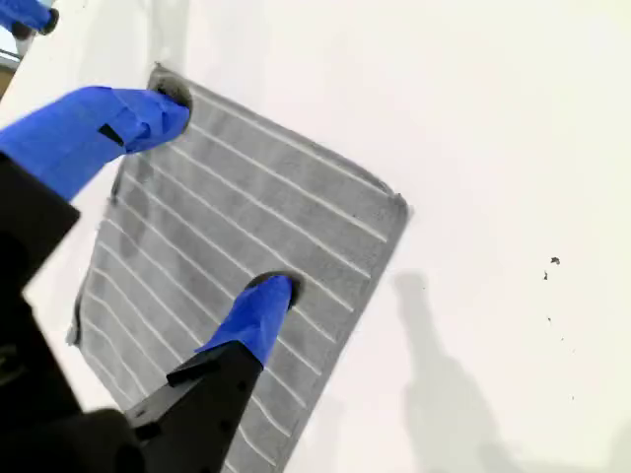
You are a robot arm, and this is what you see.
### what is distance of the towel at column 246, row 237 to the camera
Use centimetres. Number only.
33.6

### What's the straight distance from the surface at column 468, row 128 over to the towel at column 246, row 237 in centimetres? Number only.
17.6

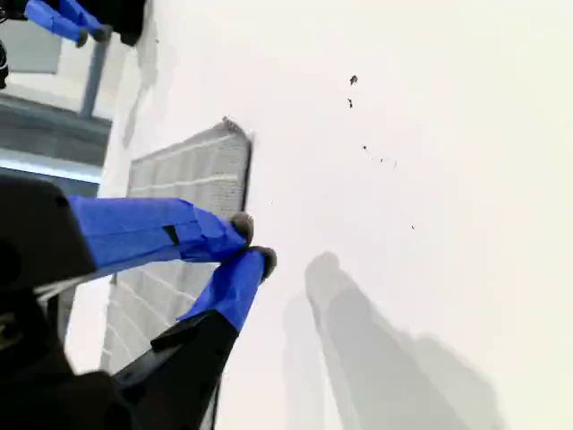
### what is distance of the towel at column 180, row 179 to the camera
Use centimetres. Number only.
31.2

### What's the straight distance from the surface at column 285, row 81 over to the towel at column 180, row 179 in centimetres? Number only.
14.8

